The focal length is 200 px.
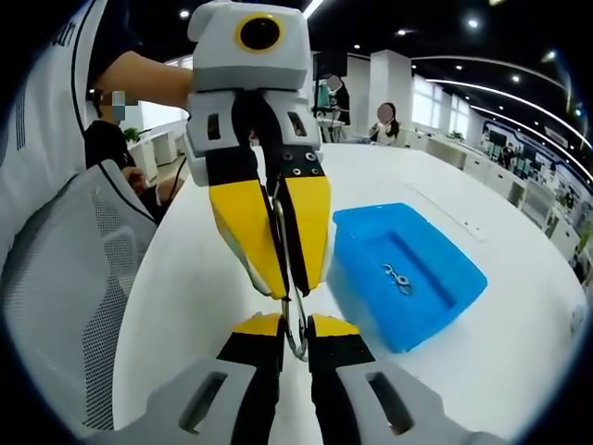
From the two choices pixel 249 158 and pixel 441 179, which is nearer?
pixel 249 158

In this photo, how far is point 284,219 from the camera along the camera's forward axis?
0.275 feet

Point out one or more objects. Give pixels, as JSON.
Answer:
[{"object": "tweezers", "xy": [301, 350]}]

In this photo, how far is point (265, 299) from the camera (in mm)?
186

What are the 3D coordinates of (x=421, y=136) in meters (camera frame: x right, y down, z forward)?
(1.938, -1.430, 2.421)

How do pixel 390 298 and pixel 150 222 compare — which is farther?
pixel 150 222

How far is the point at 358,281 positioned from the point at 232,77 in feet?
0.690

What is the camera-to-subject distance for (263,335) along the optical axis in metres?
0.079

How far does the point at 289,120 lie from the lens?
0.103m

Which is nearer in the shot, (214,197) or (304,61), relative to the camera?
(214,197)

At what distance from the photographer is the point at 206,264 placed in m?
0.220

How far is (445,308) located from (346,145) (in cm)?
81.2

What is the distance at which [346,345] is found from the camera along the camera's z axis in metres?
0.071

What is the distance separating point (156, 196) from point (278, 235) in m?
0.886

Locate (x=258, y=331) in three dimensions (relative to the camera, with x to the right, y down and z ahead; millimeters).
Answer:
(-19, 49, 82)

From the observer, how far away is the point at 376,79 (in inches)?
121.67

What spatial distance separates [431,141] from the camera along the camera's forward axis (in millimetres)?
2260

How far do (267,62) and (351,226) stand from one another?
7.87 inches
